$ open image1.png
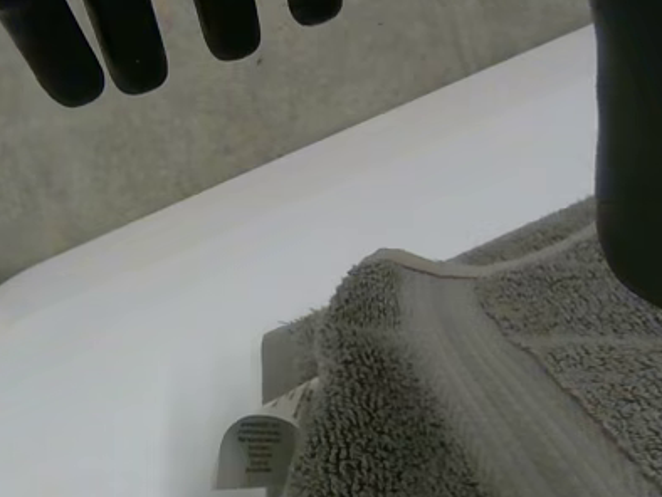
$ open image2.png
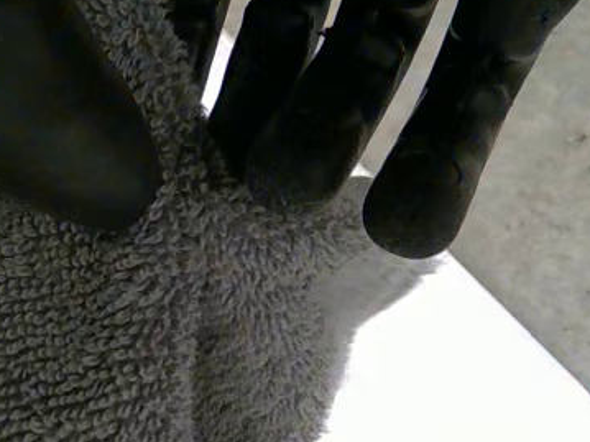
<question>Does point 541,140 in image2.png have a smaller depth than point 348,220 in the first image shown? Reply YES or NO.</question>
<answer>NO</answer>
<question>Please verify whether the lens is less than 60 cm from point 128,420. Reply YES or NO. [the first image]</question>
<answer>YES</answer>
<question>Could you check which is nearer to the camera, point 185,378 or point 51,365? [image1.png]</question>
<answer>point 185,378</answer>
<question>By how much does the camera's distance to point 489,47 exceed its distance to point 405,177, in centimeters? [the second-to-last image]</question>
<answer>15.7 cm</answer>
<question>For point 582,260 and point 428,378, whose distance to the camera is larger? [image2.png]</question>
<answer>point 582,260</answer>
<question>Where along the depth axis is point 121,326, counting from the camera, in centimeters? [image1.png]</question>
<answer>48.0 cm</answer>
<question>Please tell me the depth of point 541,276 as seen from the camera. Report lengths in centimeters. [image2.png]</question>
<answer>61.0 cm</answer>
